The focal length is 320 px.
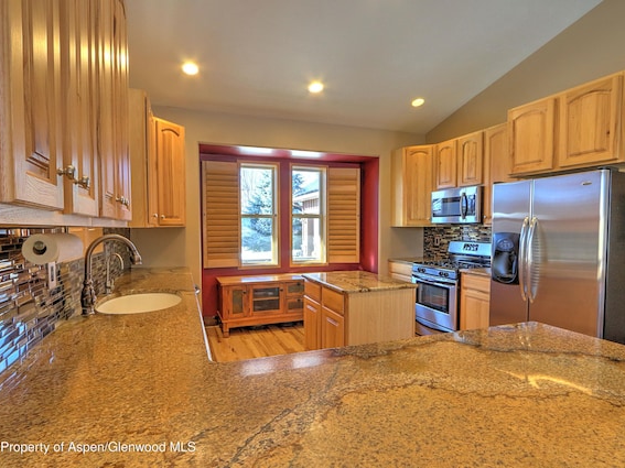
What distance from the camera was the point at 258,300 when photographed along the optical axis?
4076mm

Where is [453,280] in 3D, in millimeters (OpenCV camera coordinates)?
(1437, 472, 3320)

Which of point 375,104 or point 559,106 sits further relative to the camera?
point 375,104

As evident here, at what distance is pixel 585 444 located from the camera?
22.2 inches

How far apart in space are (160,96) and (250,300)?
8.04 ft

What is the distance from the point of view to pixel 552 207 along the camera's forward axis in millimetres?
2318

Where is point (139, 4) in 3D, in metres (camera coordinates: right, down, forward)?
(-1.19, -1.57, 2.21)

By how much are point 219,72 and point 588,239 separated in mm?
3146

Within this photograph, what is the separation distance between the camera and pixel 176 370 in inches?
33.5

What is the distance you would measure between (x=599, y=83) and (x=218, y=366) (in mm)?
2913

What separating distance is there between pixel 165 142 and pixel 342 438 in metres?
2.94

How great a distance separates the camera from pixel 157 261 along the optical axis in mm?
3456

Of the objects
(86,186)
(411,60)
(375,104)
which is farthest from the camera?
(375,104)

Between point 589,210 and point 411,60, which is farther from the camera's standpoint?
point 411,60

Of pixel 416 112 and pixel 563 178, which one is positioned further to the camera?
pixel 416 112

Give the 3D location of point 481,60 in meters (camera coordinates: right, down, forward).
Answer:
(1.65, -1.71, 3.20)

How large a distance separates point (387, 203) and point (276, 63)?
90.1 inches

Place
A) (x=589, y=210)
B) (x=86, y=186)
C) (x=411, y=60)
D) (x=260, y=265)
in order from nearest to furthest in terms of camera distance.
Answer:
(x=86, y=186)
(x=589, y=210)
(x=411, y=60)
(x=260, y=265)

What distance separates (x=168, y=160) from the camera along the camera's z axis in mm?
2912

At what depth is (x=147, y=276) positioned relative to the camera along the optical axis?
2.76 meters

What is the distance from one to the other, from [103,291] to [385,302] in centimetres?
184

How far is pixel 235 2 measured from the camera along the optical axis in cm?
231

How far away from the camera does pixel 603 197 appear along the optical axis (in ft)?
6.78
